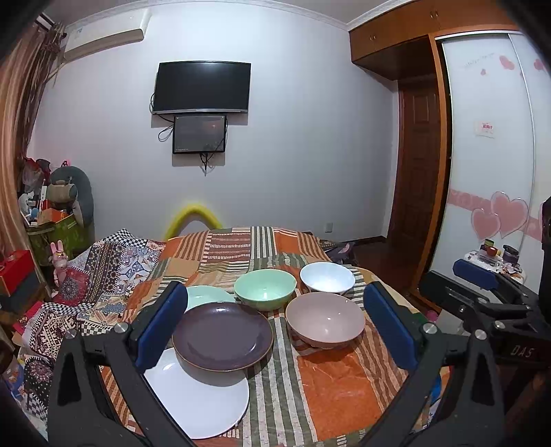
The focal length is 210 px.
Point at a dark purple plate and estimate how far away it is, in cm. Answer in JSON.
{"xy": [215, 336], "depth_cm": 35.6}
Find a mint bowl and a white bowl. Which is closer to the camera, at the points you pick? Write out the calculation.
Mint bowl: pixel (267, 289), depth: about 49.7 cm
White bowl: pixel (322, 276), depth: about 55.0 cm
Comparison: 49.7 < 55.0
Answer: mint bowl
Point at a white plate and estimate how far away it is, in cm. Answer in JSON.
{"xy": [224, 398], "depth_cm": 23.9}
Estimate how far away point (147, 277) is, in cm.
68.0
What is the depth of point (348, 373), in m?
0.282
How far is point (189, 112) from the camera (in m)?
1.265
